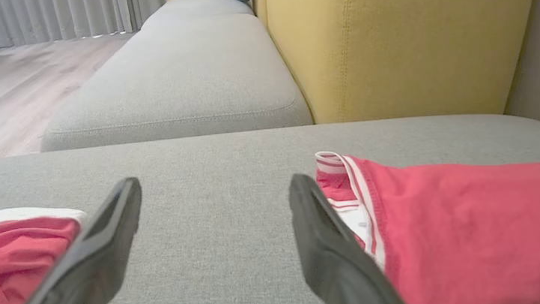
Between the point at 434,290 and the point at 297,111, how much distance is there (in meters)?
0.522

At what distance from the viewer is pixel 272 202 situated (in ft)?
1.203

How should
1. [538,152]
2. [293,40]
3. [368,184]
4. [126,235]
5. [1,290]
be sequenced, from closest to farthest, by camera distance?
[126,235]
[1,290]
[368,184]
[538,152]
[293,40]

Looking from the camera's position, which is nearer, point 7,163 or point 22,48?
point 7,163

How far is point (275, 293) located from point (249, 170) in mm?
170

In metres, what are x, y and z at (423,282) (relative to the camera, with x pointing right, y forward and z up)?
(0.099, 0.257, -0.086)

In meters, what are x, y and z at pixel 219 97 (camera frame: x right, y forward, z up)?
(-0.102, 0.732, 0.108)

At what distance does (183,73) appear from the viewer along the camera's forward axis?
2.711ft

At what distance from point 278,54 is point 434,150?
0.673 meters

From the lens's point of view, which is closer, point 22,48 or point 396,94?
point 396,94

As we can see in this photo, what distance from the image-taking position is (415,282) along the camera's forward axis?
258 mm

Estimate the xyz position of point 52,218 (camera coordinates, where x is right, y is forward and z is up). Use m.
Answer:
(-0.195, 0.305, -0.060)

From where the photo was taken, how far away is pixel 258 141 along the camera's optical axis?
49.7 centimetres

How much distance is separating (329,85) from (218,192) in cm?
37.6

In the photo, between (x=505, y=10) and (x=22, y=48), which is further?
(x=22, y=48)

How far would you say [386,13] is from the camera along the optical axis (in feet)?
1.936

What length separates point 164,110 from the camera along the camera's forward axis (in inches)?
27.87

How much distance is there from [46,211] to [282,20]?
926mm

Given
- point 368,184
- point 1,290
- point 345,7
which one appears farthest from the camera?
point 345,7

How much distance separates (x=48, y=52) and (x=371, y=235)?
11.807ft

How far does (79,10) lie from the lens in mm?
3475

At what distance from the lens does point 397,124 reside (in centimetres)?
54.7

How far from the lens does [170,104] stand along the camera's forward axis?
72.0 cm
